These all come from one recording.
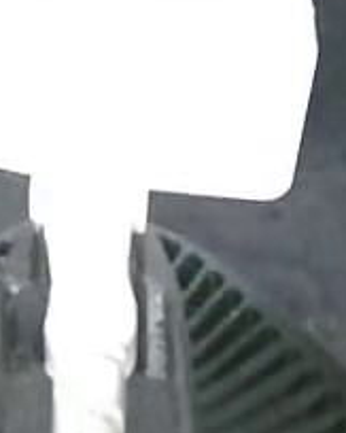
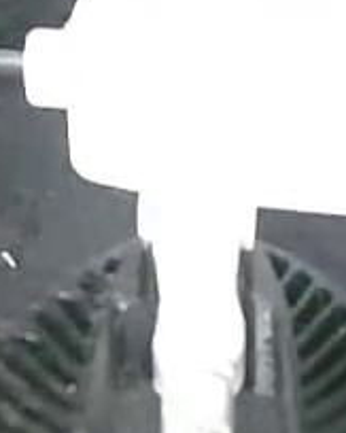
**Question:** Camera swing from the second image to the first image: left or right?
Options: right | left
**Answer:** right

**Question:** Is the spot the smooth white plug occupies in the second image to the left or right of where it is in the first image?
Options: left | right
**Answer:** right

